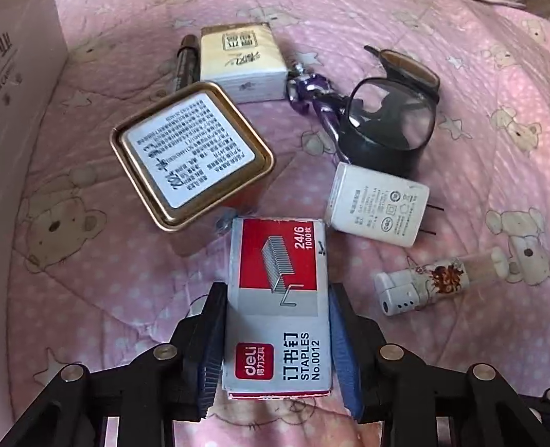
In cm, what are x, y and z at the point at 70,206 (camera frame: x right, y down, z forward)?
(-11.0, -0.8, 14.6)

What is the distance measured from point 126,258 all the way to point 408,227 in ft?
0.430

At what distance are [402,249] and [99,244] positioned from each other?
0.493ft

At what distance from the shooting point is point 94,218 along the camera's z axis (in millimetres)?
144

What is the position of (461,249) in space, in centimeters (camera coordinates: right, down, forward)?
(10.3, 1.5, 15.4)

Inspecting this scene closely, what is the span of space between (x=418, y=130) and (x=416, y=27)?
0.792ft

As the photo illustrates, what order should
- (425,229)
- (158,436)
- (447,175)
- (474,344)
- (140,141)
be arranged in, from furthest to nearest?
(447,175) → (425,229) → (474,344) → (140,141) → (158,436)

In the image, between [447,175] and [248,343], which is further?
[447,175]

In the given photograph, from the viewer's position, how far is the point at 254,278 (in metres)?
0.115

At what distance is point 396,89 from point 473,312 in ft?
0.451

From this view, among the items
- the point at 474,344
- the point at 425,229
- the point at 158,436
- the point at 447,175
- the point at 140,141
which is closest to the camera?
the point at 158,436

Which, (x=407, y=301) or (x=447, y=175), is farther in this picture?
(x=447, y=175)

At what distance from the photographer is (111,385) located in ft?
0.223

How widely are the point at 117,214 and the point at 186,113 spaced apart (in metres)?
0.071

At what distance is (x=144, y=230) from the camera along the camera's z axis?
0.144 meters

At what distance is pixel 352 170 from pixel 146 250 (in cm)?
10.0

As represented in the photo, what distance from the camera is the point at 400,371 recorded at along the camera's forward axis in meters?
0.071

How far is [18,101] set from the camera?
136 millimetres

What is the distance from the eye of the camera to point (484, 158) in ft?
0.633

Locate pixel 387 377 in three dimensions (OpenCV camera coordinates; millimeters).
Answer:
(29, 40, 72)

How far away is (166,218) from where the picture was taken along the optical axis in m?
0.097

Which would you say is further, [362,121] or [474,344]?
[362,121]

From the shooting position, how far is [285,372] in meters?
0.099
